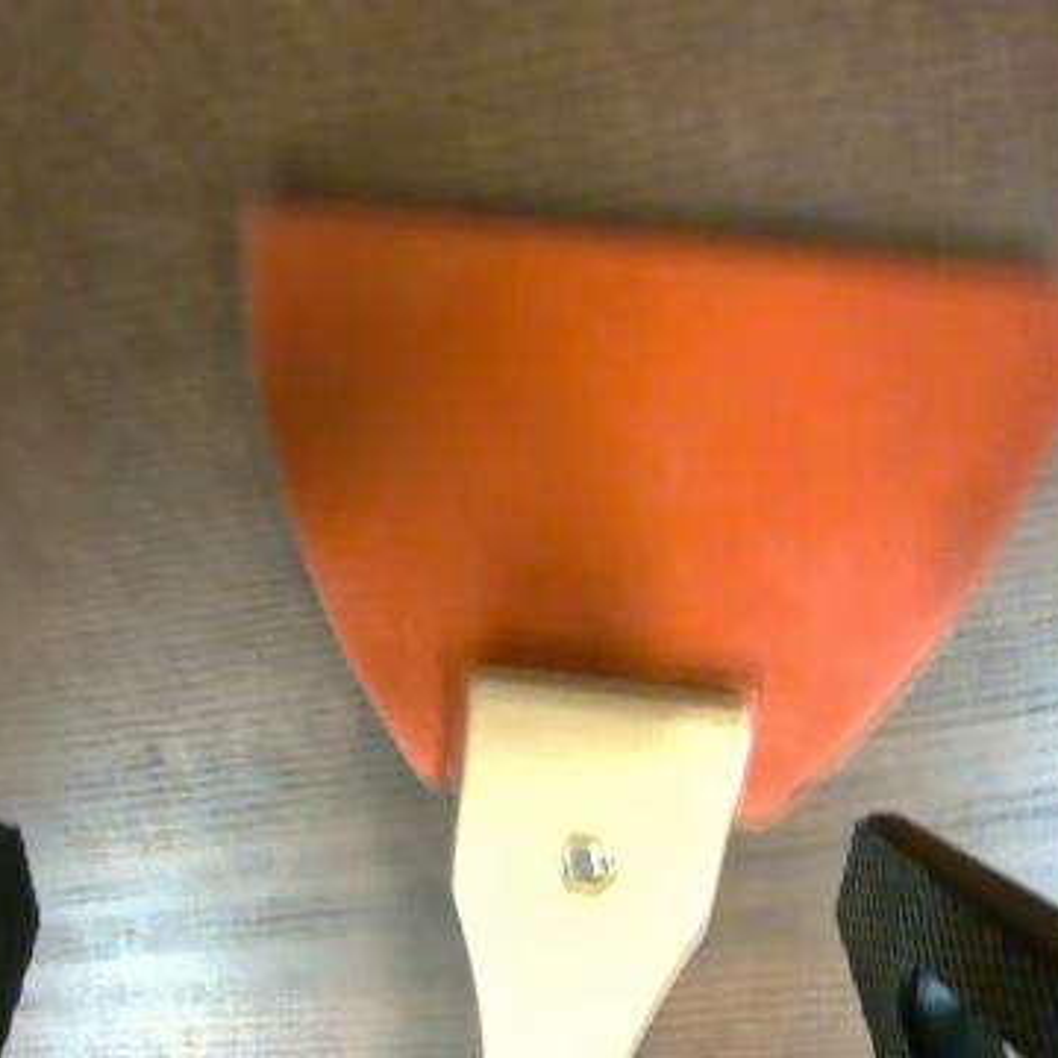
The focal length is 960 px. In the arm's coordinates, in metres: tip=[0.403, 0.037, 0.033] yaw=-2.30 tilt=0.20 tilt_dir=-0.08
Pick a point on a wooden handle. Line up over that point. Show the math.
Wooden handle: pixel (606, 762)
Spot straight below the gripper: (465, 734)
Offset right in the image ≈ 0.018 m
Offset up in the image ≈ -0.002 m
Image right, in the arm's axes = (cos(yaw), sin(yaw)) = (cos(-2.30), sin(-2.30)) = (-0.666, -0.746)
Image up, in the arm's axes = (-sin(yaw), cos(yaw)) = (0.746, -0.666)
Move = offset right · image right + offset up · image up = 0.018 · (-0.666, -0.746) + (-0.002) · (0.746, -0.666) = (-0.013, -0.012) m
Goal = tip + move = (0.403, 0.037) + (-0.013, -0.012) = (0.390, 0.025) m
Distance to move = √((-0.013)² + (-0.012)²) = 0.018 m
Lined up already (within 0.02 m)? 0.018 < 0.02, so yes
